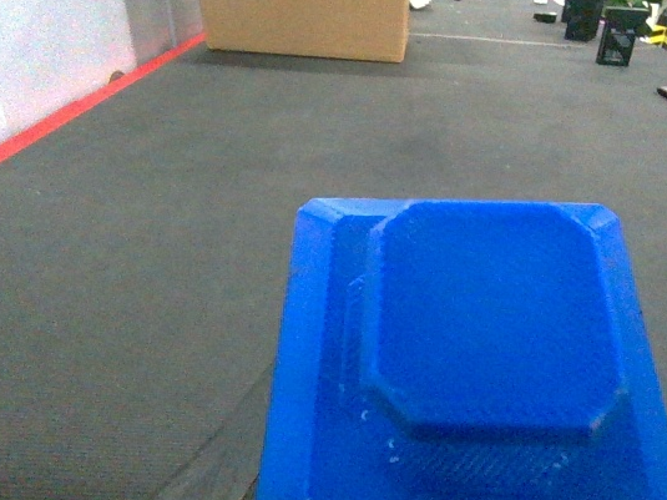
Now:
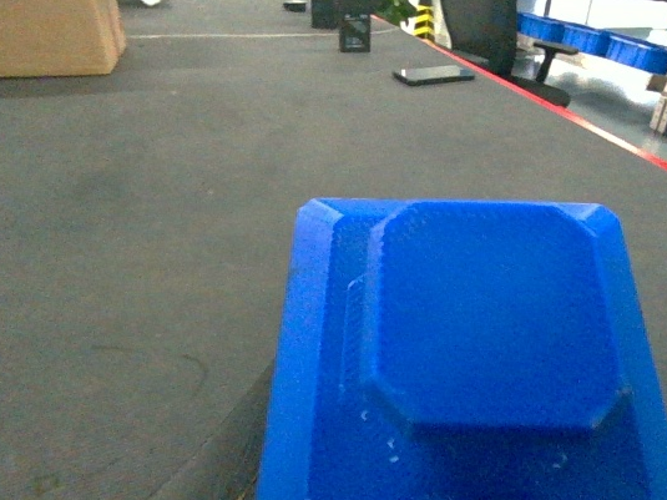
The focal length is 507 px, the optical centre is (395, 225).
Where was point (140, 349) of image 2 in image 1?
hidden
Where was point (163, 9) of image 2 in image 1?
[427, 12]
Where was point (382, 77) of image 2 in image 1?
[645, 92]
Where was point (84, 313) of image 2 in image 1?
hidden
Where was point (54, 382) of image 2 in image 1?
hidden
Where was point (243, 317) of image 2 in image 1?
hidden
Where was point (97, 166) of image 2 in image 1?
[413, 133]
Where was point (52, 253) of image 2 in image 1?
[400, 191]
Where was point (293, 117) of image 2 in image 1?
[565, 117]
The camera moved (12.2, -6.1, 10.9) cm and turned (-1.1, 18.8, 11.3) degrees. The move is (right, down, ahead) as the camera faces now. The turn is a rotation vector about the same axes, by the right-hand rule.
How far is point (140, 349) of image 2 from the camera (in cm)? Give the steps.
In image 1: hidden, so can't triangulate
Depth by eye ~ 37.5 cm
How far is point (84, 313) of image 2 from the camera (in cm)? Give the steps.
In image 1: hidden, so can't triangulate
Depth by eye ~ 40.5 cm
